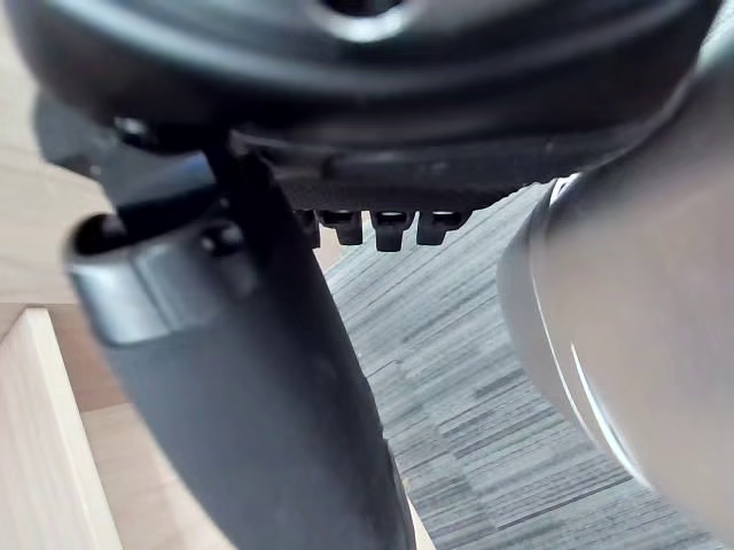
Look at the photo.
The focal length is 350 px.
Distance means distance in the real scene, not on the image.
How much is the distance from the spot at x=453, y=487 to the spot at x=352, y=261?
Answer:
distance from the spot at x=453, y=487 to the spot at x=352, y=261 is roughly 45.1 cm
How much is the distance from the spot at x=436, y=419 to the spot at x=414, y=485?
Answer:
distance from the spot at x=436, y=419 to the spot at x=414, y=485 is roughly 13.2 cm
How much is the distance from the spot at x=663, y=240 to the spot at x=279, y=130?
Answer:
distance from the spot at x=663, y=240 to the spot at x=279, y=130 is roughly 8.2 cm
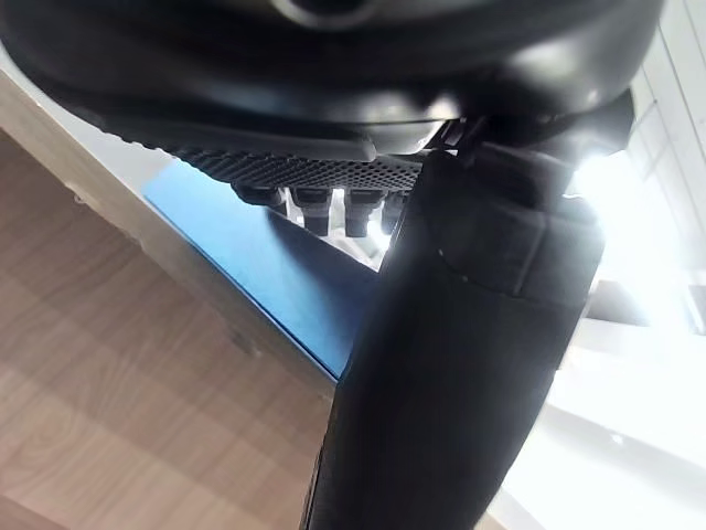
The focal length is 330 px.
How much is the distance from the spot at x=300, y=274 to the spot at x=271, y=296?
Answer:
distance from the spot at x=300, y=274 to the spot at x=271, y=296 is roughly 1.4 cm
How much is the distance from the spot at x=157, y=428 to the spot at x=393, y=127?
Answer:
distance from the spot at x=157, y=428 to the spot at x=393, y=127 is roughly 58.0 cm
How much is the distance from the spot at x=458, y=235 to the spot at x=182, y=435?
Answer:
distance from the spot at x=458, y=235 to the spot at x=182, y=435 is roughly 58.2 cm
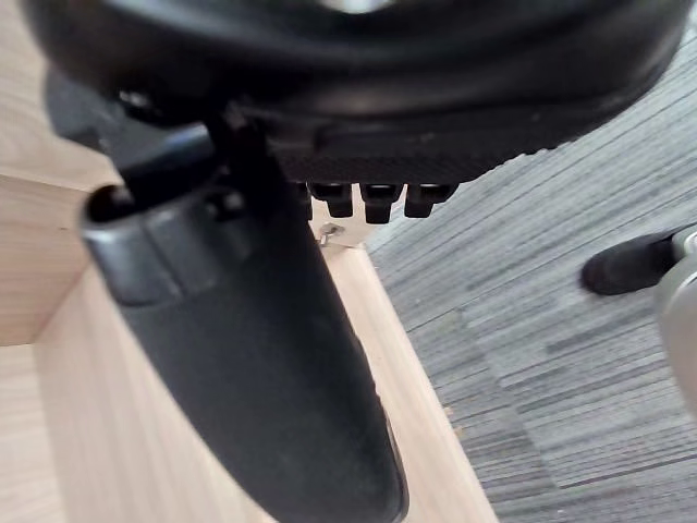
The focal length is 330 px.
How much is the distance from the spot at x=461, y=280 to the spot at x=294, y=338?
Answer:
distance from the spot at x=461, y=280 to the spot at x=294, y=338 is roughly 59.4 cm
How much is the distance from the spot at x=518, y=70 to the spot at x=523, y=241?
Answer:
distance from the spot at x=518, y=70 to the spot at x=523, y=241 is roughly 57.9 cm
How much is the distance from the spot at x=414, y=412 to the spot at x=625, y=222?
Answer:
distance from the spot at x=414, y=412 to the spot at x=625, y=222 is roughly 45.6 cm
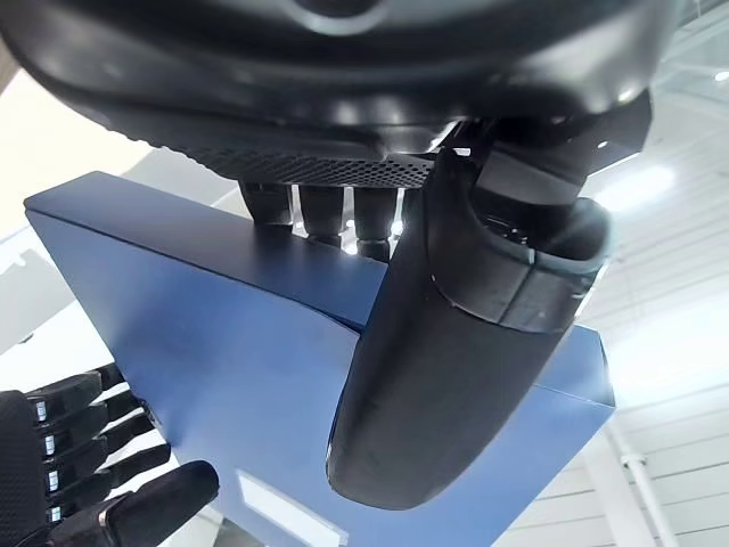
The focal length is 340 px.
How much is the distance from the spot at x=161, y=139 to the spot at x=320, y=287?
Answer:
distance from the spot at x=161, y=139 to the spot at x=320, y=287 is roughly 5.5 cm
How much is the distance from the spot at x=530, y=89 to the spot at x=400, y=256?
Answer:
distance from the spot at x=530, y=89 to the spot at x=400, y=256 is roughly 2.9 cm
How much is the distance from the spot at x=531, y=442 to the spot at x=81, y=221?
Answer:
distance from the spot at x=531, y=442 to the spot at x=81, y=221 is roughly 15.4 cm
